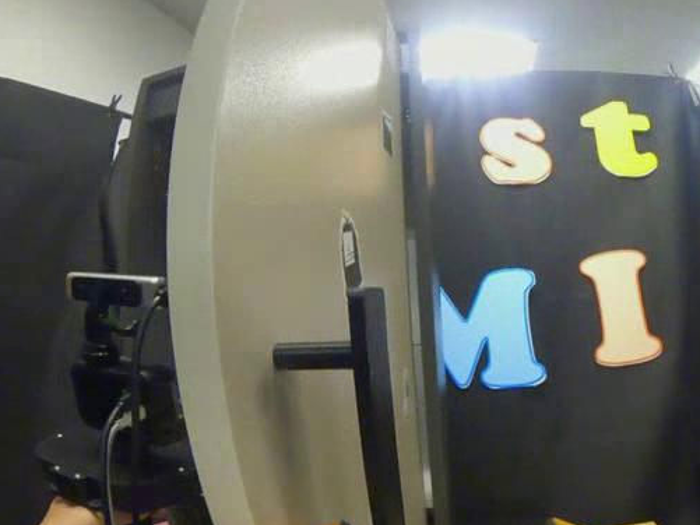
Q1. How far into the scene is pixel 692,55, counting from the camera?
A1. about 104.2 centimeters

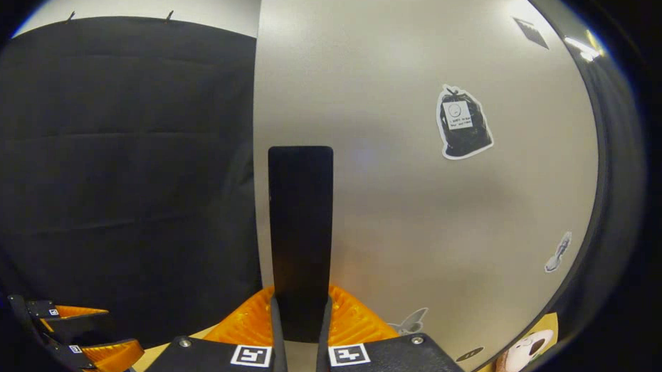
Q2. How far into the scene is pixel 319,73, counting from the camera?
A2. about 14.1 centimeters

